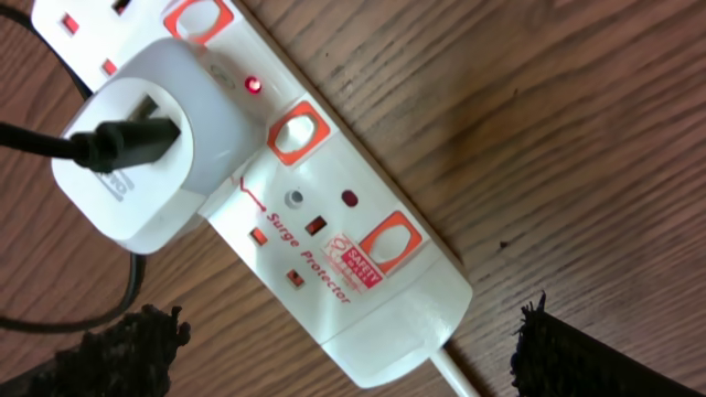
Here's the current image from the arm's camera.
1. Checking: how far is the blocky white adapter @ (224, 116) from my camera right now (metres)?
Looks like 0.105 metres.
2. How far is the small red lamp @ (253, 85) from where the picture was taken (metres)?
0.131 metres or so.
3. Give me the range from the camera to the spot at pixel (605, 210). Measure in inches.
It's 5.7 inches away.
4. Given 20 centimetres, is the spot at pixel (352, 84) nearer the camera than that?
yep
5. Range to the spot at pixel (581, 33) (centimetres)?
Its depth is about 13.1 centimetres.
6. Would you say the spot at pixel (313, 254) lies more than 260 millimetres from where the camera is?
nope
